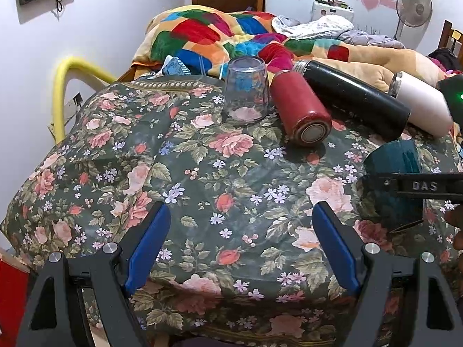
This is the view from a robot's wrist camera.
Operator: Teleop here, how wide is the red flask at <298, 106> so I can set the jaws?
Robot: Best guess: 5.8cm.
